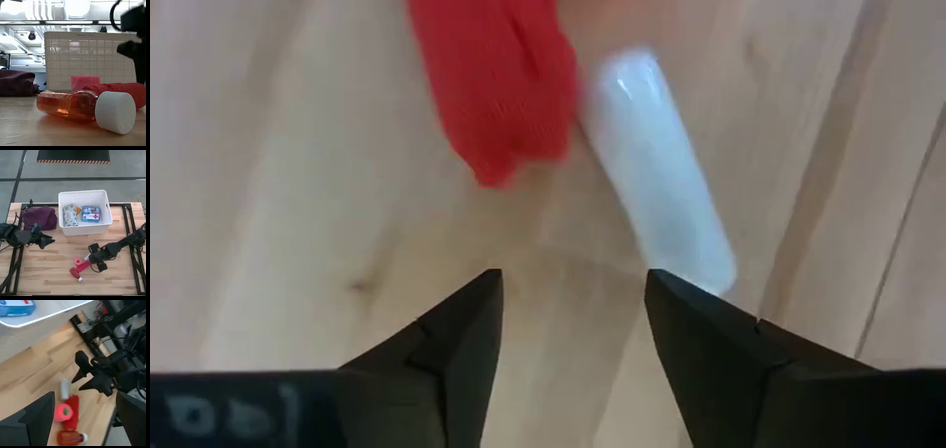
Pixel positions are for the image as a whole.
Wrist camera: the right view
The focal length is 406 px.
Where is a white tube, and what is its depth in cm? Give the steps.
Pixel: (666, 168)
Endpoints: (617, 196), (698, 163)
Size in the image = √((698 - 617)² + (196 - 163)²) = 87 px
True size ≈ 2.8 cm
Depth = focal length · true size / size in the image = 406 · 2.8 / 87 = 13.1 cm
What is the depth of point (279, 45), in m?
0.12
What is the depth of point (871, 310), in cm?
14.7
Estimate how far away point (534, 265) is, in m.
0.13
